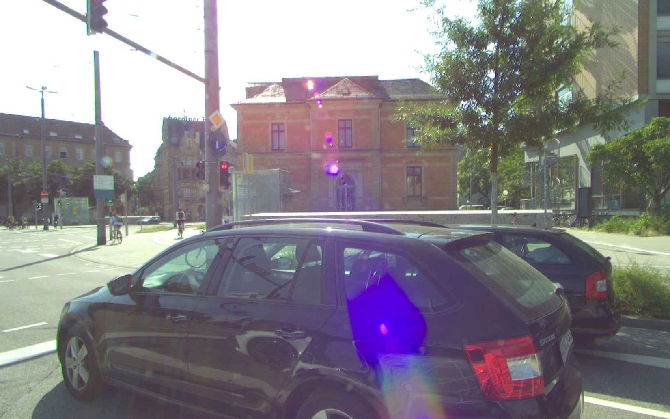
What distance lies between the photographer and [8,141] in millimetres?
74568

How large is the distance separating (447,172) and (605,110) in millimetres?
29764

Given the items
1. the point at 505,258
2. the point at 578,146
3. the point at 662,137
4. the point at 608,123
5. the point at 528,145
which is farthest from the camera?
the point at 578,146

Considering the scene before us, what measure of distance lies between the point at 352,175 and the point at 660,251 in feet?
80.0

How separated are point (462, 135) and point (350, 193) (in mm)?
33631

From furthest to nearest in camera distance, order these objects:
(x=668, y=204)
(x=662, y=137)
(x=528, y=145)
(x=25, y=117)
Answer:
(x=25, y=117)
(x=668, y=204)
(x=662, y=137)
(x=528, y=145)

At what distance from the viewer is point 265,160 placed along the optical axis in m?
36.9

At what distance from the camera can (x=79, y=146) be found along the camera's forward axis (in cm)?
8156

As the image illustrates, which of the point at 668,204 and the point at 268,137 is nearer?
the point at 668,204

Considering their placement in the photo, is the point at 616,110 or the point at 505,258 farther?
the point at 616,110

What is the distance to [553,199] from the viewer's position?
99.9 feet

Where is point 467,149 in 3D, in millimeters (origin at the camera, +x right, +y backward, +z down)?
(2607, -7739, -1124)

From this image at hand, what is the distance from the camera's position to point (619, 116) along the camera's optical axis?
6068 millimetres

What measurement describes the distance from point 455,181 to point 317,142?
41.7 feet

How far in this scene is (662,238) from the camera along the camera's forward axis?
58.3 ft

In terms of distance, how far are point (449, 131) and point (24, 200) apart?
295 feet

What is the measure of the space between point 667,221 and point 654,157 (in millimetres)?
4044

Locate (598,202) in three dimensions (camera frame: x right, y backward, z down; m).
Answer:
(19.15, -28.16, -0.46)

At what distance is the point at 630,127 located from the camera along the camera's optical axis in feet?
19.5

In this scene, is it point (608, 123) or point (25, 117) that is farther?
point (25, 117)

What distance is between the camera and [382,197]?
3597cm

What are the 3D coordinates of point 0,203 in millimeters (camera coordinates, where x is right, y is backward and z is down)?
(-59495, -73781, -1016)

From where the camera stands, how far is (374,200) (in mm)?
35240
